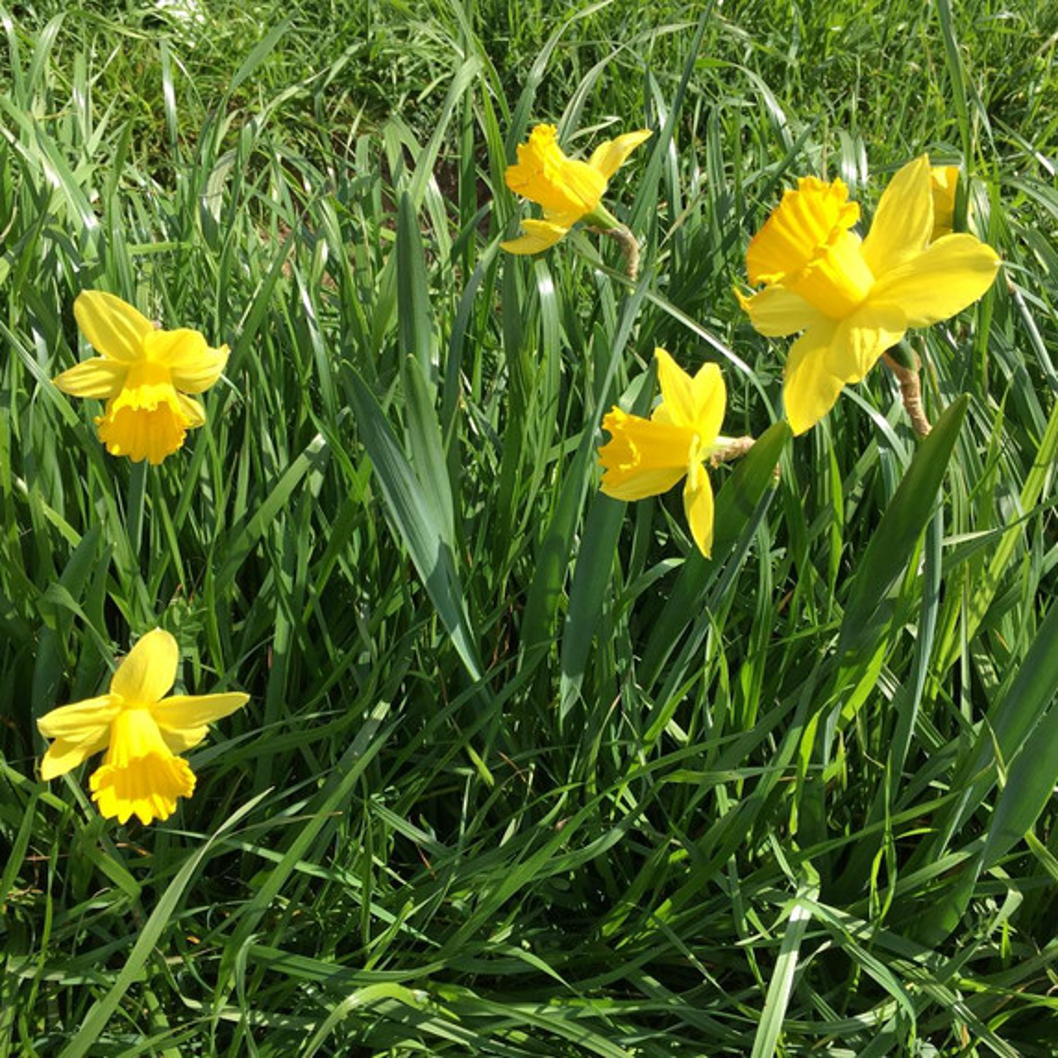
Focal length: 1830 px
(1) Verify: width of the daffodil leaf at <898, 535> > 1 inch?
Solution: nope
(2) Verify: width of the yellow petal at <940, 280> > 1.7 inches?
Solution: nope
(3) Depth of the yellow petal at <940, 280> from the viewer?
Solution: ~588 millimetres
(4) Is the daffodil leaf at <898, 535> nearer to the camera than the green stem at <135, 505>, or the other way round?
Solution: the daffodil leaf
